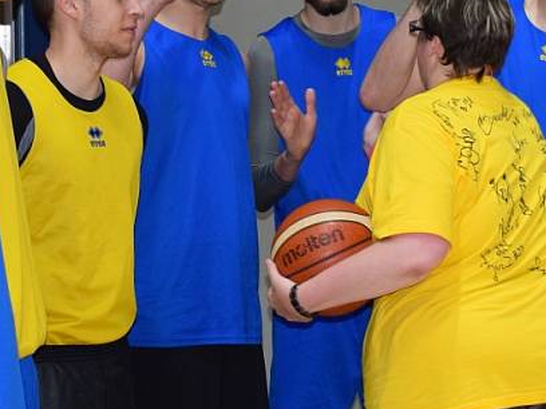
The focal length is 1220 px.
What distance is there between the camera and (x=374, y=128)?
3.30m

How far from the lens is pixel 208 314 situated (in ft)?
10.6

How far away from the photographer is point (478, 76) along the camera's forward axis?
243 centimetres

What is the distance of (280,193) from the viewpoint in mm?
3565

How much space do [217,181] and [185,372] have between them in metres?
0.51

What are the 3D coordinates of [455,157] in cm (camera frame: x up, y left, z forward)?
(9, -34, 229)

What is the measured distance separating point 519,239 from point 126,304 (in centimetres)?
87

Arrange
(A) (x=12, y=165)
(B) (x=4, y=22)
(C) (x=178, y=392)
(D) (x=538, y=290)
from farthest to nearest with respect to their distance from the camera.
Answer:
(B) (x=4, y=22) > (C) (x=178, y=392) > (D) (x=538, y=290) > (A) (x=12, y=165)

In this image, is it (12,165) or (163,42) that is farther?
(163,42)

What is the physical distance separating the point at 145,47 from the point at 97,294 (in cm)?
90

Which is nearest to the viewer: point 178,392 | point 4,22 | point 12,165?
point 12,165

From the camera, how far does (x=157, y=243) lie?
3196 millimetres

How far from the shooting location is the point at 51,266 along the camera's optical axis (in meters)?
2.55

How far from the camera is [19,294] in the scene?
192 centimetres

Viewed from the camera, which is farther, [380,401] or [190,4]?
[190,4]

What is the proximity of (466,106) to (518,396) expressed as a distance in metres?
0.55

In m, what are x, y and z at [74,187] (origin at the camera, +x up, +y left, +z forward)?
(0.04, 0.42, 2.57)

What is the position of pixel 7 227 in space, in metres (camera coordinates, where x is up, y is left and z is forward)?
(-0.04, 0.42, 1.93)

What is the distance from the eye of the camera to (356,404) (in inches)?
192

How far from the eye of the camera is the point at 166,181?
3208mm

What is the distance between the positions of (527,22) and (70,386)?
5.47 ft

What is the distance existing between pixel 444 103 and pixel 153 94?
110 centimetres

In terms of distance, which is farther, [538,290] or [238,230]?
[238,230]
